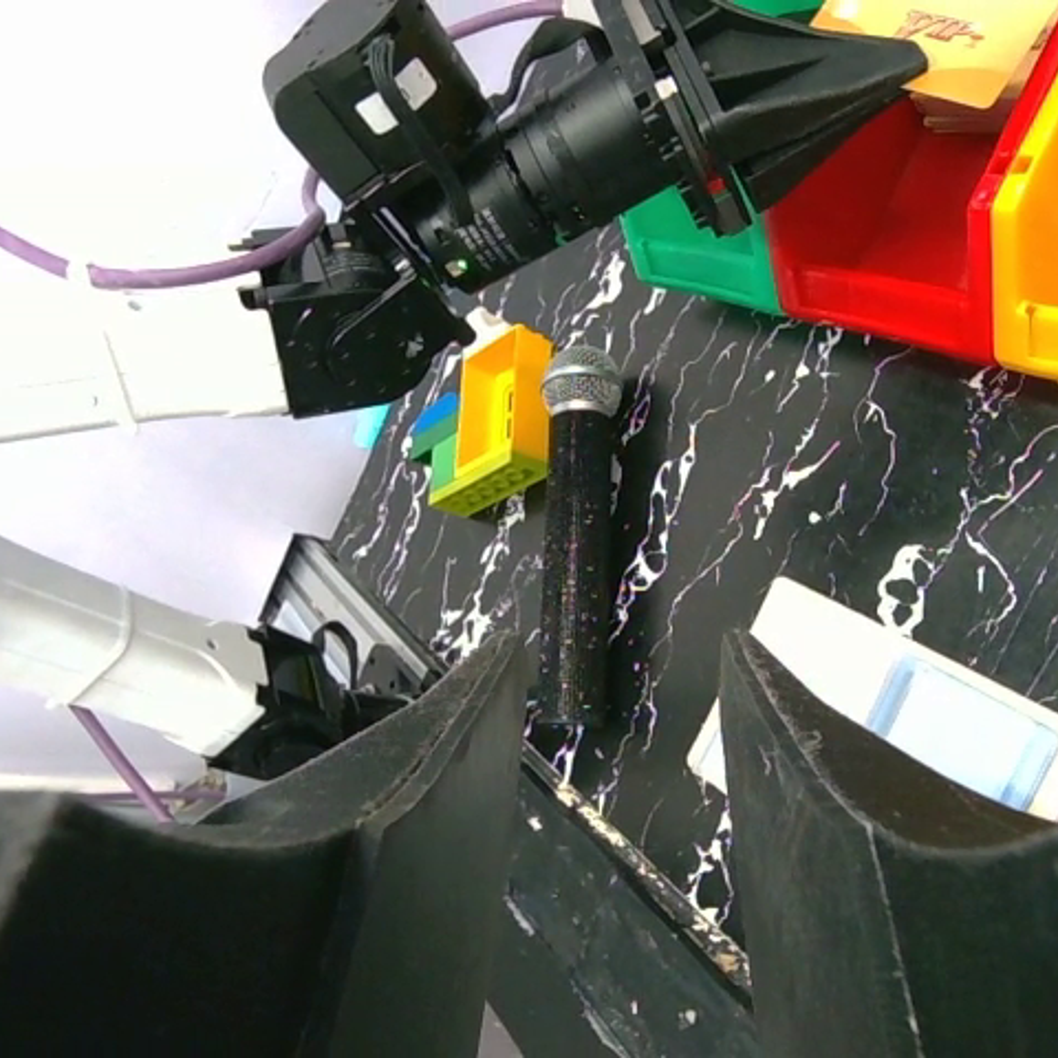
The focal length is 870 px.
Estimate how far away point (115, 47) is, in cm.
62.0
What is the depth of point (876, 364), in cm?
42.4
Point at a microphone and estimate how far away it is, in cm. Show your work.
Position in the image: (580, 386)
Endpoints: (577, 722), (582, 349)
Size in pixels = √((582 − 577)² + (722 − 349)²) = 373 px
Real size ≈ 22.0 cm
Depth = focal length × real size / size in pixels = 870 × 22.0 / 373 = 51.3 cm
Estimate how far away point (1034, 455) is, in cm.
35.7
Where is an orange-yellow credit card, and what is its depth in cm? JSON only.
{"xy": [977, 42], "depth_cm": 31.2}
